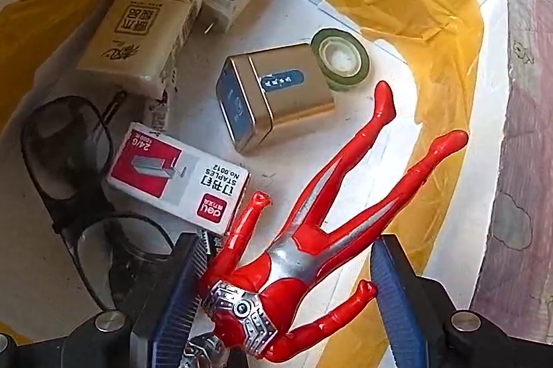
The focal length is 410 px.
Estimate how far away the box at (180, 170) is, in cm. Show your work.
Actual span ≈ 3.7 cm
Edge pixels: (164, 210), (191, 147)
Apparent span = sqrt((191 - 164)^2 + (210 - 147)^2) = 69 px
Distance = focal length * actual span / apparent span = 410 * 3.7 / 69 = 22.0 cm
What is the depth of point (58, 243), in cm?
20.2
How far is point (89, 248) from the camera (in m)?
0.206
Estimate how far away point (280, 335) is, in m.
0.107
